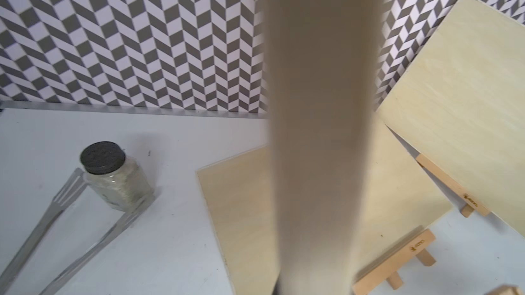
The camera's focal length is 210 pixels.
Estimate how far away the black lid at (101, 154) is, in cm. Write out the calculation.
True span: about 4.7 cm
Edges: (95, 142), (110, 172)
Span in pixels = sqrt((110 - 95)^2 + (172 - 142)^2) = 34 px
Depth = focal length * true span / span in pixels = 210 * 4.7 / 34 = 29.0 cm
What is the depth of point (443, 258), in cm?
47.1
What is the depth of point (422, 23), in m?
0.51
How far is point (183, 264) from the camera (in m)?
0.34
